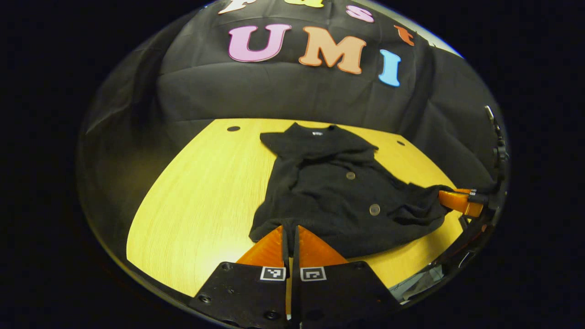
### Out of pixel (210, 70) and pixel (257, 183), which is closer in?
pixel (257, 183)

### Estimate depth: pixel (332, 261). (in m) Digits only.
0.075

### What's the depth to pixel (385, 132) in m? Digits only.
0.755

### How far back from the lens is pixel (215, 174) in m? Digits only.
0.306

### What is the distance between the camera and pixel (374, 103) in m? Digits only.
0.651

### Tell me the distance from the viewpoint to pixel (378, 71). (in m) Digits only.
0.526

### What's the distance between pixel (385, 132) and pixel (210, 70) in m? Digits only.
1.070

